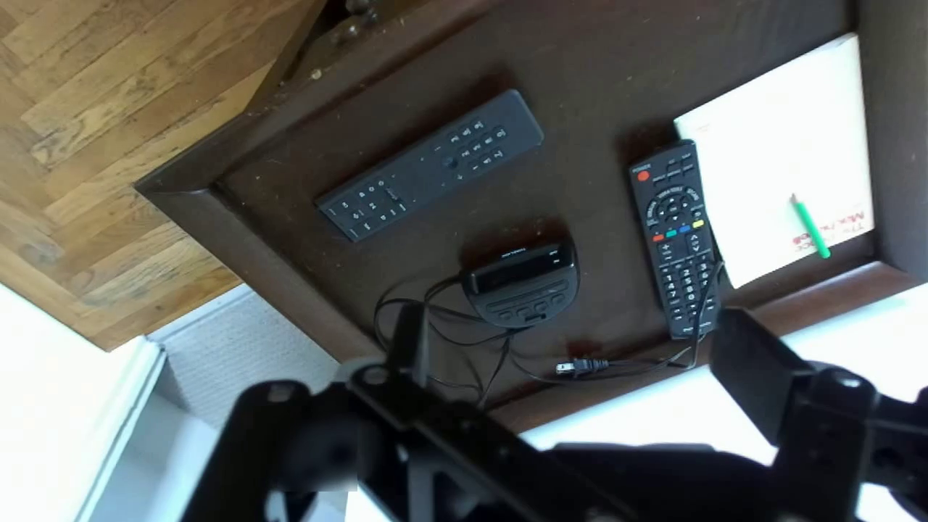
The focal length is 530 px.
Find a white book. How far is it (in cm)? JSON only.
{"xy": [783, 155], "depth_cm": 41.0}
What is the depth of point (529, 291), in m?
0.432
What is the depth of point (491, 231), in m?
0.448
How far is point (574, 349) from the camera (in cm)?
55.5
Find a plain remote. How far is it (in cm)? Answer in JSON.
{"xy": [429, 166], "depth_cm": 37.7}
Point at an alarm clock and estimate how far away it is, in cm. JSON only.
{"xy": [525, 290], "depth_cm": 43.1}
